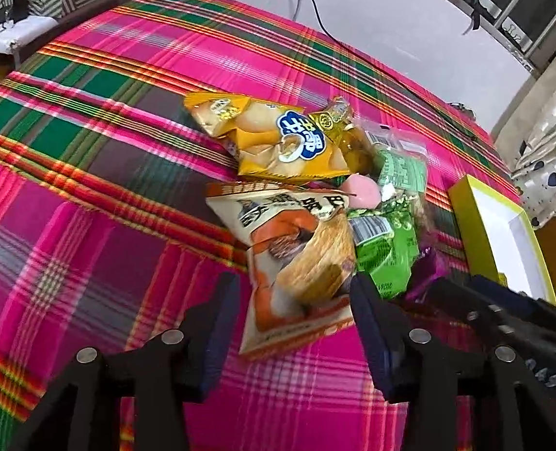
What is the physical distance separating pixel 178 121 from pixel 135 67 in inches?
3.58

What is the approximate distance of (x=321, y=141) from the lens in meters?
0.194

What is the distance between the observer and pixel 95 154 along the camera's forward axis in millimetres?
177

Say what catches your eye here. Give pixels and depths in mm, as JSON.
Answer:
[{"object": "orange packet", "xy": [295, 262], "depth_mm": 137}, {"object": "plaid tablecloth", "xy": [53, 248], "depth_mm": 137}]

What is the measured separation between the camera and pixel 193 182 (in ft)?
0.642

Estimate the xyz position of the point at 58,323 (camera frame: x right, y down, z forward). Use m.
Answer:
(-0.115, 0.054, 0.119)

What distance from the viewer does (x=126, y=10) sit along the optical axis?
0.297 m

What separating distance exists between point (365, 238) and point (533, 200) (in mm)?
963

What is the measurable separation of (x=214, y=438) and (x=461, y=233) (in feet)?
0.954

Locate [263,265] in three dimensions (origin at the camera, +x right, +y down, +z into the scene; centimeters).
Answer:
(-0.7, 1.9, 13.8)

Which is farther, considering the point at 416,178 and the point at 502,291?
the point at 416,178

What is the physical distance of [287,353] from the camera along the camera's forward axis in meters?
0.158

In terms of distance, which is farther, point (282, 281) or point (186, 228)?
point (186, 228)

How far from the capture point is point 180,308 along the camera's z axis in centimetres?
15.1

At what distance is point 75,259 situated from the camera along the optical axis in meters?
0.140

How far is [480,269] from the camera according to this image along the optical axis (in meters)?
0.235

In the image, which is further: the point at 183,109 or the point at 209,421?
the point at 183,109

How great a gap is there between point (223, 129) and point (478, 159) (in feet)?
1.506
